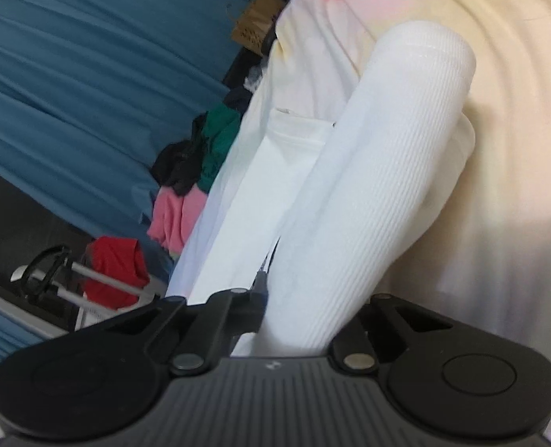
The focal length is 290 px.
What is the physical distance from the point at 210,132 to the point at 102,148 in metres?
0.711

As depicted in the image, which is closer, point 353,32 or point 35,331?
point 353,32

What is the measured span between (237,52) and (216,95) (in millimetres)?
291

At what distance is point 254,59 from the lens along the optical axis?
134.6 cm

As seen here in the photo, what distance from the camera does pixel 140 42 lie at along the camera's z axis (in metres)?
1.256

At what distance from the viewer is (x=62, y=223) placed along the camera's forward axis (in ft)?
4.661

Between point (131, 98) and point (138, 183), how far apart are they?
0.475 meters

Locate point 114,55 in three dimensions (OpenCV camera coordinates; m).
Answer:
(-0.893, -0.923, 1.247)

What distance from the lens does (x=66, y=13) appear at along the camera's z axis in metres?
1.031

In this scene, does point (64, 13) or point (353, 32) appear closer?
point (353, 32)

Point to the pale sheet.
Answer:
(526, 121)

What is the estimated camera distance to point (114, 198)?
4.574 feet

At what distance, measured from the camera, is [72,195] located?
1.301 metres

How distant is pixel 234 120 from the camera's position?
1011 mm

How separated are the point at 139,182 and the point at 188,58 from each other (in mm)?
733

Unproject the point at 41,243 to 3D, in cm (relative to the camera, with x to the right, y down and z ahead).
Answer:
(-145.9, 13.9, 139.7)

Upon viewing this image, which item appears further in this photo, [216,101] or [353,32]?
[216,101]

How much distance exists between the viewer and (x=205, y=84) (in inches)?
56.74
